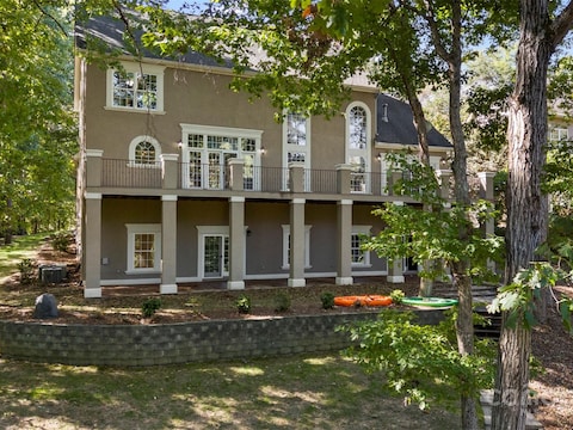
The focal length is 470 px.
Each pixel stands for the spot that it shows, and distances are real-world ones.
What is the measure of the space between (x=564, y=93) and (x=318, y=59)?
20.9 feet

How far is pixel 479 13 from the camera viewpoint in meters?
9.44

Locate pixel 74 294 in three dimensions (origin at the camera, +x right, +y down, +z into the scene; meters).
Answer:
(-6.55, 2.46, 14.98)

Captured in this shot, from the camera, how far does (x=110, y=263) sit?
16787mm

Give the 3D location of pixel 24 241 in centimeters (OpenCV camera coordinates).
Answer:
(-1770, 182, 3294)

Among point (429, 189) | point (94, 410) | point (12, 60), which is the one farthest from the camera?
point (12, 60)

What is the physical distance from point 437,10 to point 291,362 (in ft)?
27.4

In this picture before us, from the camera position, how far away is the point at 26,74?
13.1 meters

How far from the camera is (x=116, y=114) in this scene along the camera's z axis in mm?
16470

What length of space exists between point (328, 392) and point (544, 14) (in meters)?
7.86

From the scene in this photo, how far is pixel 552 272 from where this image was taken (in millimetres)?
3100

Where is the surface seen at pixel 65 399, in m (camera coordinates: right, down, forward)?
(-4.03, 3.37, 8.84)

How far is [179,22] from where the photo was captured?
960cm

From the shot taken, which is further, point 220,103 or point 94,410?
point 220,103

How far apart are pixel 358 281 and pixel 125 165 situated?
954cm

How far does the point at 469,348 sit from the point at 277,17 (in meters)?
6.98

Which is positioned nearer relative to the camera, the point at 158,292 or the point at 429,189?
the point at 429,189

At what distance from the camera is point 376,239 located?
665cm

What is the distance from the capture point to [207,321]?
37.7 ft

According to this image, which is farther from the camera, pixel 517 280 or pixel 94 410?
pixel 94 410

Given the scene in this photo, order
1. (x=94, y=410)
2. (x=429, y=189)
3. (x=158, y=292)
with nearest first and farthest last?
(x=429, y=189) → (x=94, y=410) → (x=158, y=292)

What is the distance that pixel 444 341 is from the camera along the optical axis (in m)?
6.68

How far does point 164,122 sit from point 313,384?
36.5 ft
